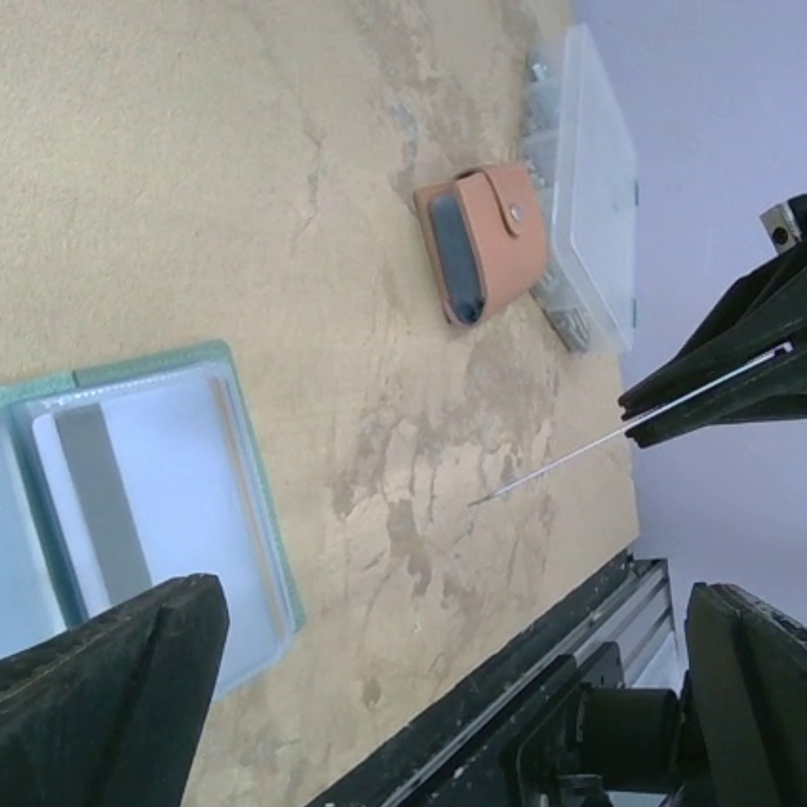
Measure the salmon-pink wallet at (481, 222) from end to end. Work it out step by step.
Physical size ≈ 7.3 cm
Endpoints: (466, 170), (506, 305)
Size in pixels = √((506 - 466)² + (305 - 170)²) = 141 px
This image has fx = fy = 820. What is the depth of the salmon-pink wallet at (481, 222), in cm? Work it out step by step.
Depth = focal length · physical size / size in pixels = 820 · 7.3 / 141 = 42.5 cm
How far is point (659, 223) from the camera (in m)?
0.755
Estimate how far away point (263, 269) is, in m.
0.304
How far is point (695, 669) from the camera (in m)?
0.143
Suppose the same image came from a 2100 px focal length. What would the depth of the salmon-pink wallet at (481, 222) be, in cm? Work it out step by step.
Depth = focal length · physical size / size in pixels = 2100 · 7.3 / 141 = 108.7 cm
